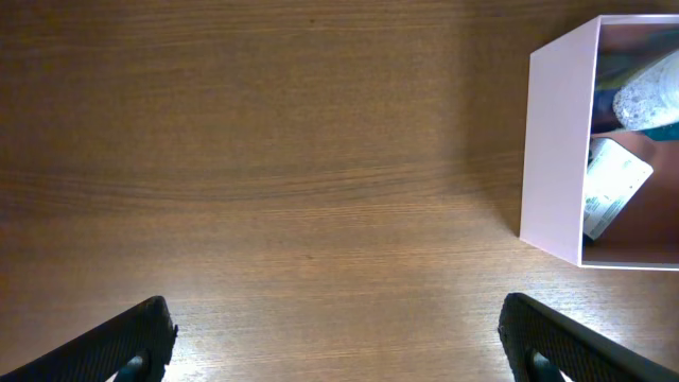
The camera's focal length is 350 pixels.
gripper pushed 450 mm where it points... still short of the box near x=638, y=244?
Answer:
nope
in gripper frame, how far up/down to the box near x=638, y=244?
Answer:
down: 128 mm
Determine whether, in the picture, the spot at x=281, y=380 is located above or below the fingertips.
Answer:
below
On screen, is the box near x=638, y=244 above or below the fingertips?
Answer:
above
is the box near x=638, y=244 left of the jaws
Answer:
nope
